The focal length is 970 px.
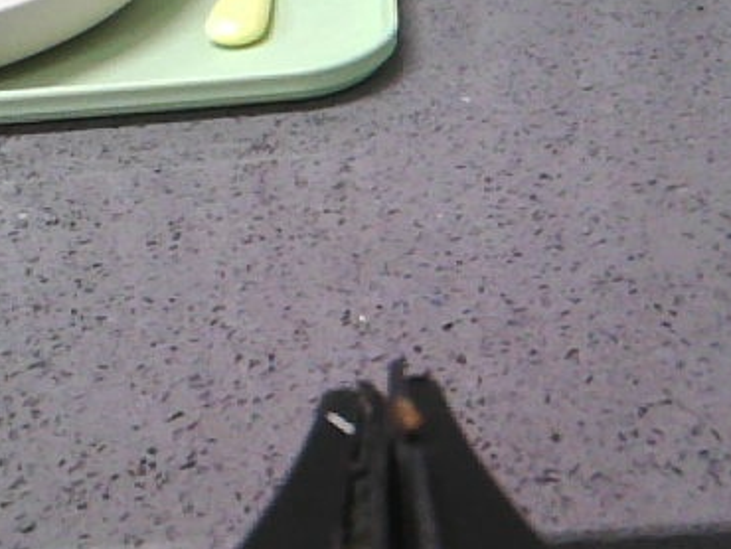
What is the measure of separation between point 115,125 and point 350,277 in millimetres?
118

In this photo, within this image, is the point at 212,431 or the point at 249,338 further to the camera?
the point at 249,338

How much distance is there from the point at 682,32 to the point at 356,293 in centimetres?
16.9

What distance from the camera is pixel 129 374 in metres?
0.216

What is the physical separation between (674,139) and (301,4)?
165 mm

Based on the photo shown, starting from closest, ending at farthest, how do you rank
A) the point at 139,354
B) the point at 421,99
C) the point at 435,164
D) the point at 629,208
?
1. the point at 139,354
2. the point at 629,208
3. the point at 435,164
4. the point at 421,99

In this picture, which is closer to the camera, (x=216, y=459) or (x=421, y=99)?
(x=216, y=459)

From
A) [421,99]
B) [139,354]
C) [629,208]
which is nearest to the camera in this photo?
[139,354]

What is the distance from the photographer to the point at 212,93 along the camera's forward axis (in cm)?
30.2

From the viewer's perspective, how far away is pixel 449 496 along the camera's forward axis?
0.088 metres

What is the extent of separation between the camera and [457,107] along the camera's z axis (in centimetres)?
29.9

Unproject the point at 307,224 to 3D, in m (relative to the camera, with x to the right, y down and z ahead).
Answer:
(-0.015, -0.013, 0.256)

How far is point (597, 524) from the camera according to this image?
0.174 metres

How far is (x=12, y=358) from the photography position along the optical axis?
0.224 m

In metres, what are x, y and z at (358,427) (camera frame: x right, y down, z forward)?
(-0.001, 0.016, 0.102)

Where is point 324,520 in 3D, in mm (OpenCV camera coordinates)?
(-3, 21, 85)

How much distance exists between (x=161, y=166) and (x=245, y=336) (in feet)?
0.285

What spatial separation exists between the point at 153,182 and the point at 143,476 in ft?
0.365

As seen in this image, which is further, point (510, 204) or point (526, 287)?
point (510, 204)

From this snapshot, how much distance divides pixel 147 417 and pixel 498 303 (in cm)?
8.1

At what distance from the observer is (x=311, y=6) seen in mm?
371

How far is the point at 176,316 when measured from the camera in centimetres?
23.0

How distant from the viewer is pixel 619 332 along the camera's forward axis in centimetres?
21.1
